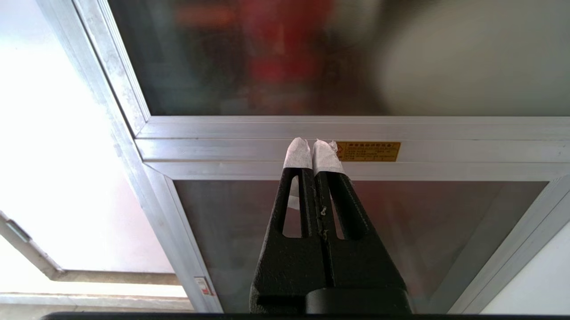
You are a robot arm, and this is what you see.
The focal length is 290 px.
which is nearer, pixel (194, 256) or the small yellow label at (368, 151) Answer: The small yellow label at (368, 151).
If you measured straight from pixel (31, 224) to the small yellow label at (368, 151) with a ruler, what would you get? Answer in cm. Answer: 105.9 cm.
How much distance separates the camera from pixel (328, 80)? Answer in cm. Answer: 33.9 cm.
Determine whether pixel (59, 292) is positioned farther from the camera than pixel (178, 198). (yes/no) Answer: Yes.
